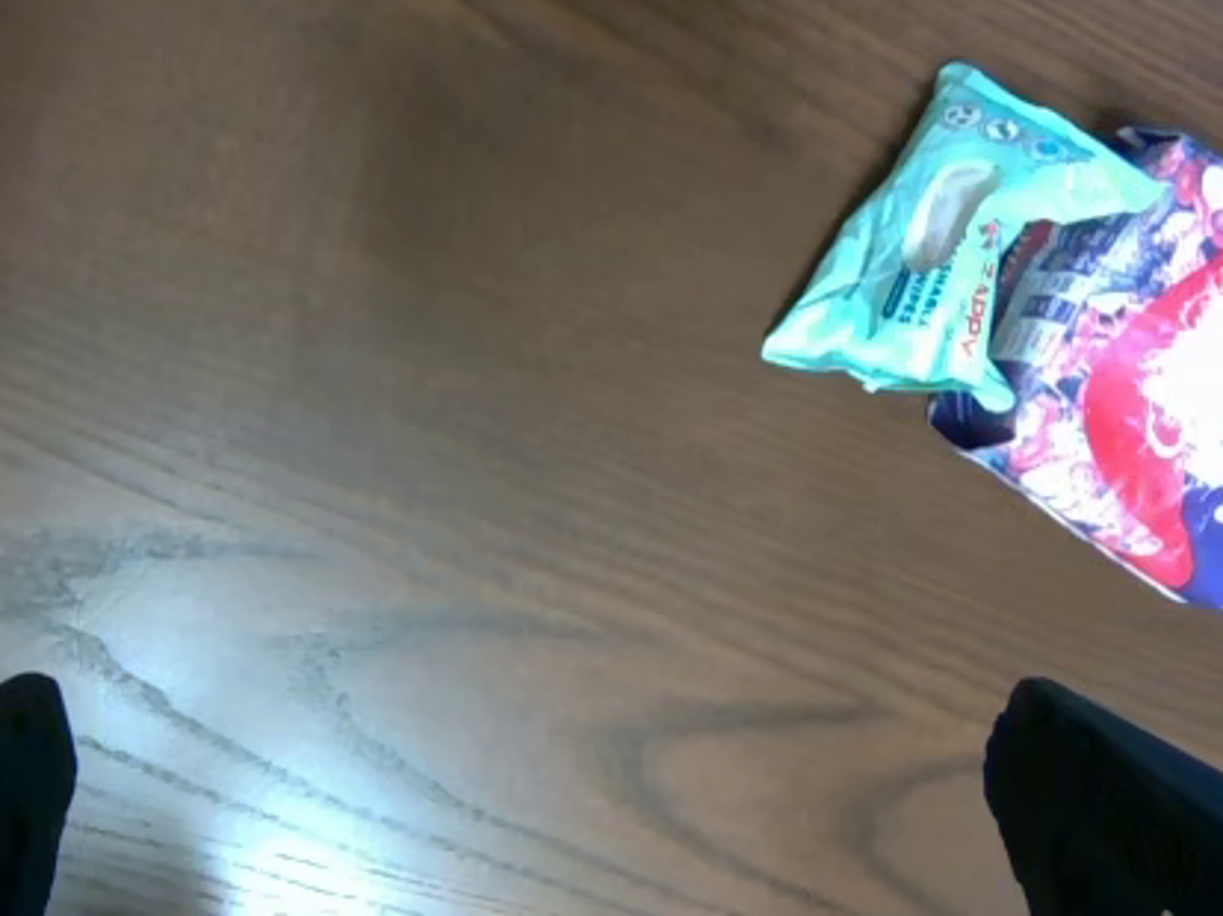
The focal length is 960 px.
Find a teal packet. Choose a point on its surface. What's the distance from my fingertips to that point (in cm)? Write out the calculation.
Where the fingertips would meet: at (519, 732), depth ≈ 9.5 cm
Teal packet: at (887, 320), depth ≈ 31.5 cm
Forward = object depth − fingertip depth = 31.5 − 9.5 = 22.0 cm
Right of the fingertips ≈ 11.9 cm
Down from the fingertips ≈ -5.7 cm
Distance = √(forward² + right² + down²) = √(22.0² + 11.9² + (-5.7)²) = 25.7 cm
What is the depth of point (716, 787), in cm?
34.7
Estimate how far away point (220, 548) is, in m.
0.313
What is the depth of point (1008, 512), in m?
0.364
